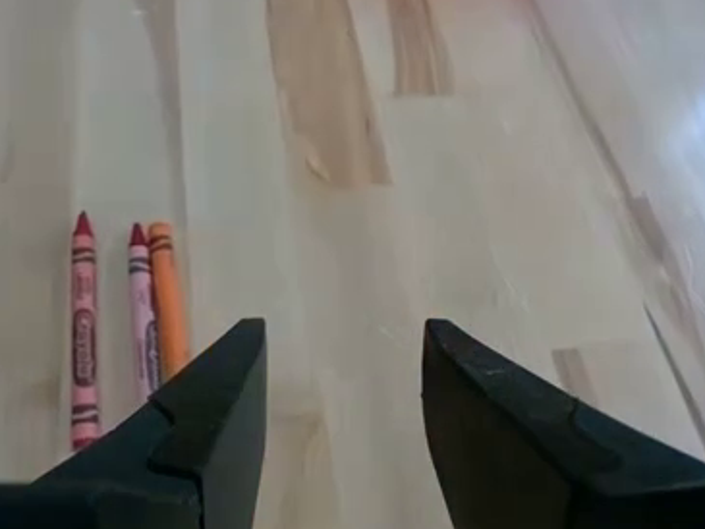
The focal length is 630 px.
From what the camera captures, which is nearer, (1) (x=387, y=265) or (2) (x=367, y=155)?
(1) (x=387, y=265)

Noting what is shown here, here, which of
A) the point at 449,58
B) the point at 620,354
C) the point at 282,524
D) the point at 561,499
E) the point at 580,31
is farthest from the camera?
the point at 580,31

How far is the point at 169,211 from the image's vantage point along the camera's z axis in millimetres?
246

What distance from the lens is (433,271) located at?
0.250 meters

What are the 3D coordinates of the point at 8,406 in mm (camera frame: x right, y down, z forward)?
(-116, 48, 202)

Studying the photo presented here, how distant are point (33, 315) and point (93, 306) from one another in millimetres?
23

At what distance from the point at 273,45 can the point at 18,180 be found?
133 millimetres

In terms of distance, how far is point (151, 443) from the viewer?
0.063m

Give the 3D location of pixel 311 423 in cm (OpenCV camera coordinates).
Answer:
(-1.4, 5.4, 21.5)

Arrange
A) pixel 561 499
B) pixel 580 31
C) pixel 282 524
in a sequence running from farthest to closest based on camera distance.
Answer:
pixel 580 31
pixel 282 524
pixel 561 499

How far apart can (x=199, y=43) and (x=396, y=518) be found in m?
0.224

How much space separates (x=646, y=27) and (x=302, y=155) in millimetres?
202

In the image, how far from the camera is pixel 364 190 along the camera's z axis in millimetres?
264

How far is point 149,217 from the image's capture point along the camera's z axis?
244 mm

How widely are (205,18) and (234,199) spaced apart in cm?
10.9

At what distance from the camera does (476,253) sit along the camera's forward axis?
25.6 centimetres

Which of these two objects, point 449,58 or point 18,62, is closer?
point 18,62

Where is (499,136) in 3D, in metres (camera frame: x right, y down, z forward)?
(0.065, -0.058, 0.288)

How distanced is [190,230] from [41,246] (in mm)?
57

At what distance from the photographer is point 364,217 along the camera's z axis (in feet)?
0.844

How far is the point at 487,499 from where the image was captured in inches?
3.25

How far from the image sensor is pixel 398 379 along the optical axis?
0.744ft
